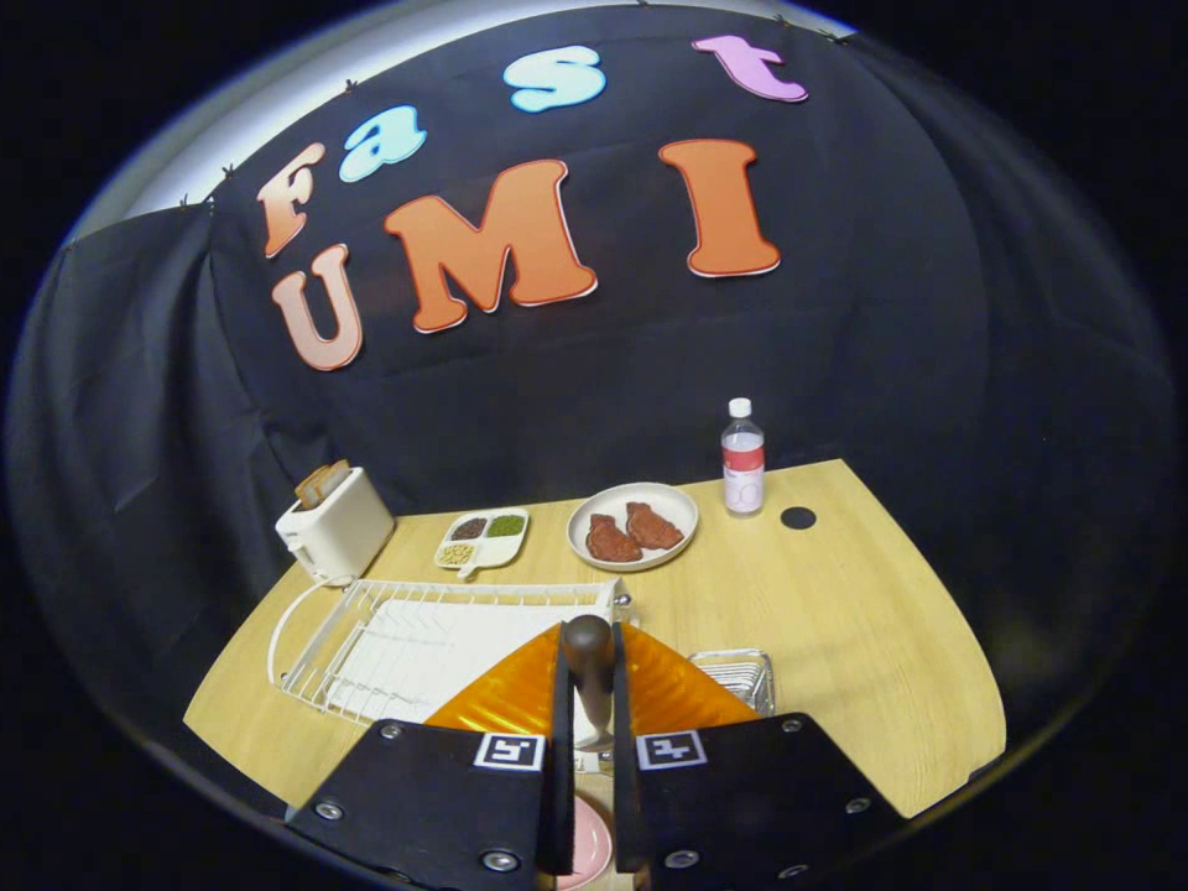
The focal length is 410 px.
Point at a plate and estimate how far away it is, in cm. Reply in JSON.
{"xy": [667, 499], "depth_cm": 63.2}
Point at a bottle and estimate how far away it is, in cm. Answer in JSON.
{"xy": [744, 437], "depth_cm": 51.2}
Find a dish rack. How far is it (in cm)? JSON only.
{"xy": [408, 639], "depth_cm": 44.5}
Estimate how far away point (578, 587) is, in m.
0.412
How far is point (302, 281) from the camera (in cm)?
63.3
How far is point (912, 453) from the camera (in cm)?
62.5
